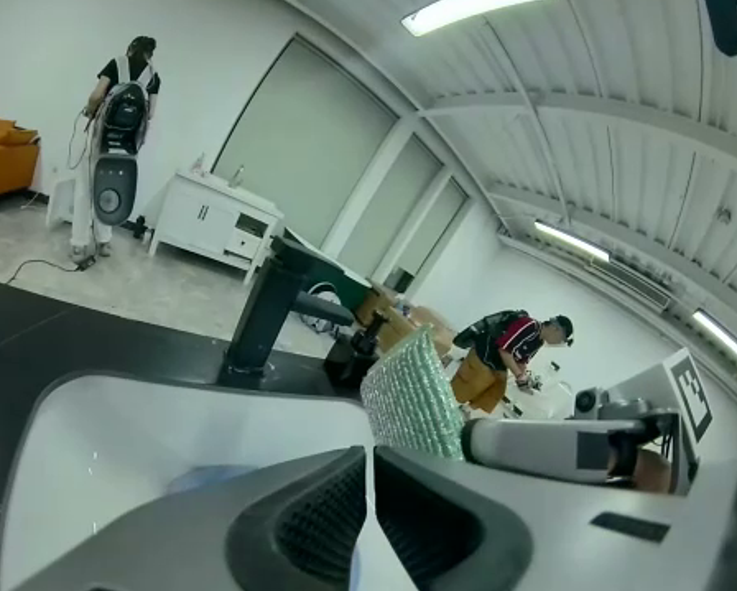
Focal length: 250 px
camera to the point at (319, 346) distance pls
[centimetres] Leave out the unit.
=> 209.3
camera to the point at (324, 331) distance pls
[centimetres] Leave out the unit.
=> 233.5
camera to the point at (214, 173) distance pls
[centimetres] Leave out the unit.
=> 221.7
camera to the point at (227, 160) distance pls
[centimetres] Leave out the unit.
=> 222.8
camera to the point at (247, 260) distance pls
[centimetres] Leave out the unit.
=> 224.5
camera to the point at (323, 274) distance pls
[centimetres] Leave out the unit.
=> 241.5
